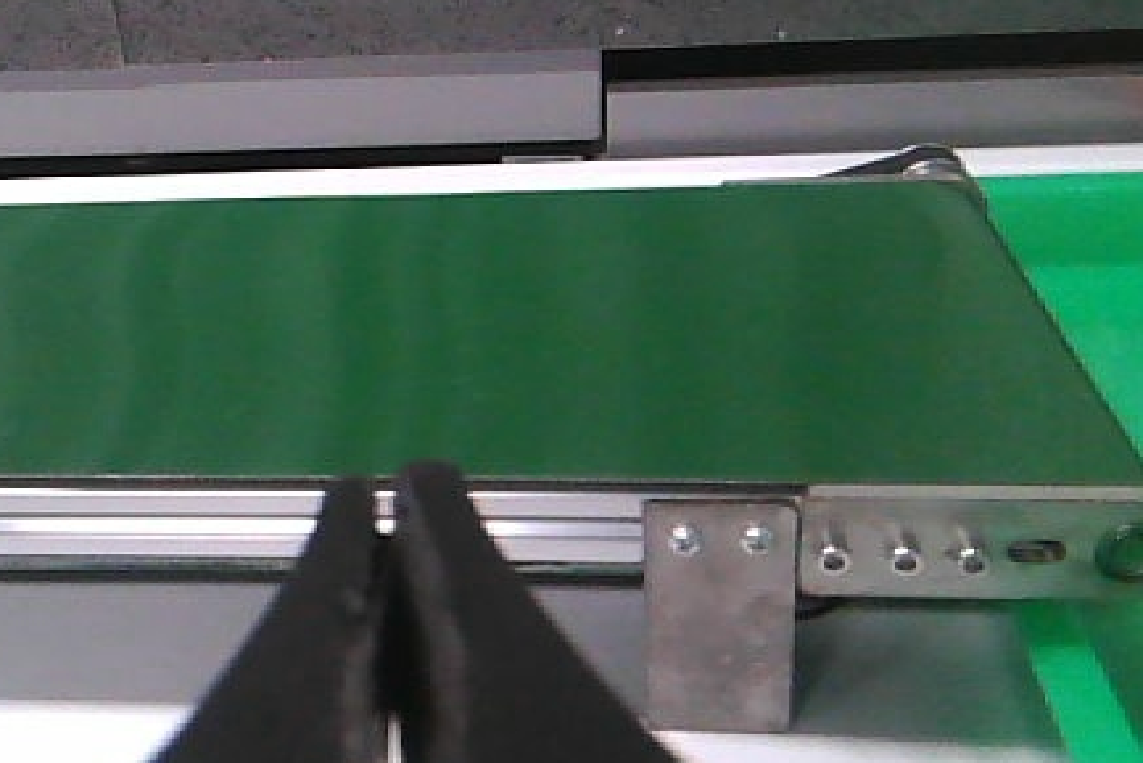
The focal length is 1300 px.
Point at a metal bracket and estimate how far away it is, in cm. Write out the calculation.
Pixel: (719, 555)
Edge pixels: (648, 615), (793, 615)
Apparent span = 793 − 648 = 145 px
True span ≈ 3.2 cm
Depth = focal length × true span ÷ apparent span = 1300 × 3.2 ÷ 145 = 28.7 cm
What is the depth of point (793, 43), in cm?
58.5
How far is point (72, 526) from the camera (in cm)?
31.4
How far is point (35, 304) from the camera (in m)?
0.388
